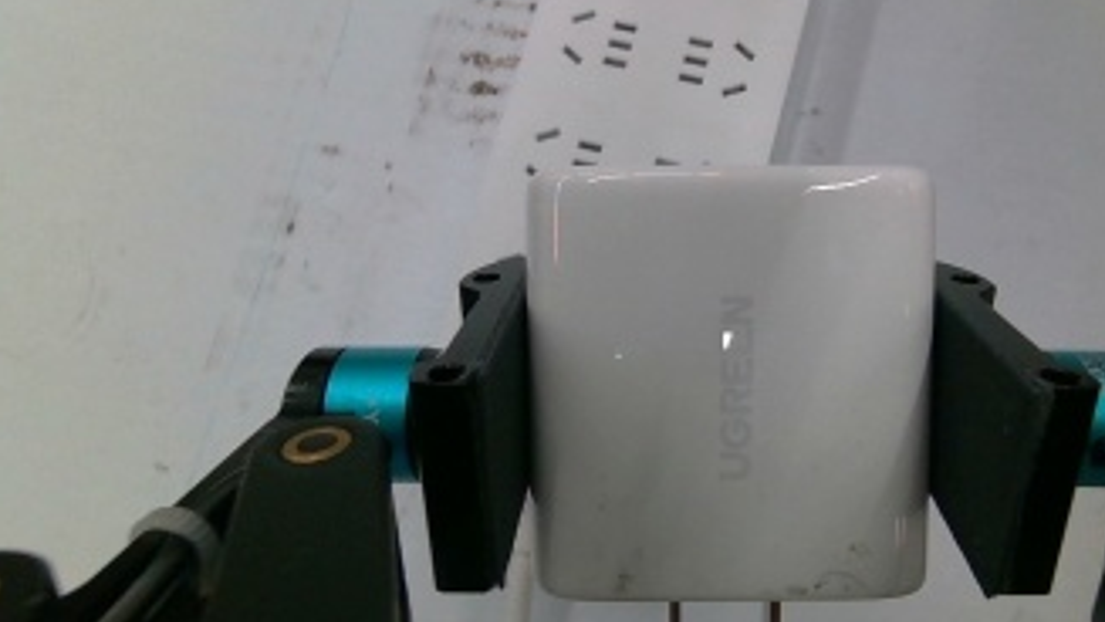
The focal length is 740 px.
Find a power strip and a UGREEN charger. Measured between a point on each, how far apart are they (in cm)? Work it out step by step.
Power strip: pixel (660, 52), depth: about 23.5 cm
UGREEN charger: pixel (728, 282), depth: about 7.3 cm
Gap in the image plane: about 7.9 cm
Depth gap = 23.5 - 7.3 = 16.2 cm
Straight-line distance = sqrt(gap in the image plane^2 + depth gap^2) = sqrt(7.9^2 + 16.2^2) = 18.0 cm
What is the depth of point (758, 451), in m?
0.074
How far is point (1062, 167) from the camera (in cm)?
25.0
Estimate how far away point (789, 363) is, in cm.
7.3
